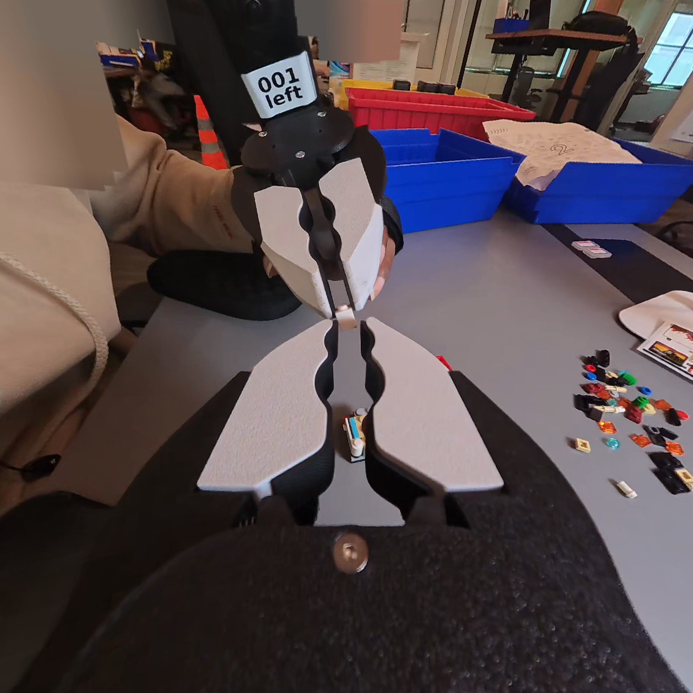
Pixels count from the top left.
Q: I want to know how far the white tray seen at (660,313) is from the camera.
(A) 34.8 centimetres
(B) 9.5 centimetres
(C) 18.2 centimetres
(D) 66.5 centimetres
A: A
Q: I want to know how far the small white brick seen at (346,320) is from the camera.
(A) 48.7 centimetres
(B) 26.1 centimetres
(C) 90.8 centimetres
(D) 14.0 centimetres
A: D
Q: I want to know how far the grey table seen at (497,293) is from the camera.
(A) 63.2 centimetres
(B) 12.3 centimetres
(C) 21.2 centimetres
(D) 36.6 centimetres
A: D
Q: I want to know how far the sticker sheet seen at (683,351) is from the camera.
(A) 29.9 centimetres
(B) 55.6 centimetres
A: A
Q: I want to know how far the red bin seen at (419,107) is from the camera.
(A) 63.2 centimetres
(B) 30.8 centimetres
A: A
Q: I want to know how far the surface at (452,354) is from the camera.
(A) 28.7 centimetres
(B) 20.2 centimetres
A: A
